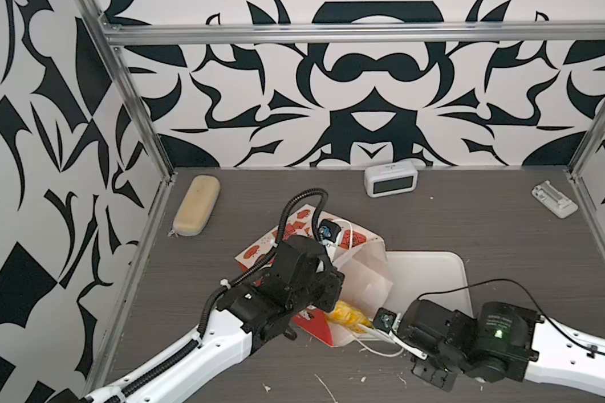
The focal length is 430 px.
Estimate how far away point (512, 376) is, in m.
0.505
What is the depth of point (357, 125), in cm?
117.2
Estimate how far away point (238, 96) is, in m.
1.100
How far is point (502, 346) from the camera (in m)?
0.482
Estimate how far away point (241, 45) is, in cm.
99.6
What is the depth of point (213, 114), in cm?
114.0
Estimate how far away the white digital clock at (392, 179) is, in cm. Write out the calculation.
Endpoints: (363, 183), (420, 175)
Real span ≈ 15.3 cm
Span in the image = √((420 − 363)² + (183 − 175)²) = 58 px
Depth = focal length × real span / span in the image = 430 × 15.3 / 58 = 113.4 cm
